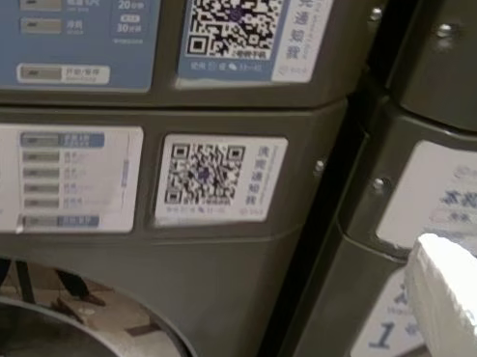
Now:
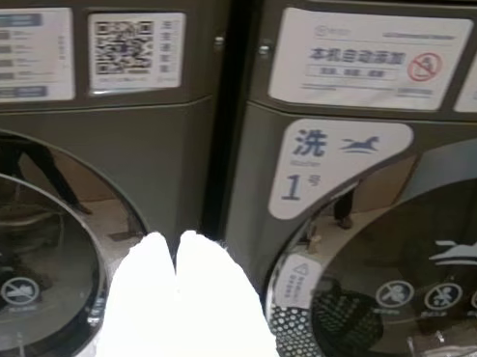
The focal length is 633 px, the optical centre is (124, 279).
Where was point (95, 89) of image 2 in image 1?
[159, 219]
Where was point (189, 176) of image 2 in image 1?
[257, 312]
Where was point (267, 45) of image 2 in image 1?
[384, 180]
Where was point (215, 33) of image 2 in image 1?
[316, 160]
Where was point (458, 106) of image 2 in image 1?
out of view
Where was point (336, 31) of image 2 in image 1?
out of view
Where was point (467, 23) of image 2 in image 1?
out of view
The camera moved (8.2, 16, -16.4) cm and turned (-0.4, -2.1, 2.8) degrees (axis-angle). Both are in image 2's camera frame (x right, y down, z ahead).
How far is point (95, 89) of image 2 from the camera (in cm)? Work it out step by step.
In image 1: (159, 219)
Lens distortion: small
Without the rotation = (159, 219) rotated by (0.4, 2.1, -2.8) degrees = (179, 212)
Parallax in y = 212 - 89 = 123 px
Pixels from centre = 212 - 279 = -67 px
Depth = (focal length * move down - pixels from centre * move ahead) / parallax = (633 * 16 - (-67) * (-16.4)) / 123 = (10128 - 1098.8) / 123 = 9029.2 / 123 = 73.4 cm
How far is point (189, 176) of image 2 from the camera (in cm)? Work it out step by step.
In image 1: (257, 312)
Lens distortion: small
Without the rotation = (257, 312) rotated by (0.4, 2.1, -2.8) degrees = (283, 301)
Parallax in y = 301 - 176 = 125 px
Pixels from centre = 301 - 279 = 22 px
Depth = (focal length * move down - pixels from centre * move ahead) / parallax = (633 * 16 - 22 * (-16.4)) / 125 = (10128 - (-360.8)) / 125 = 10488.8 / 125 = 83.9 cm
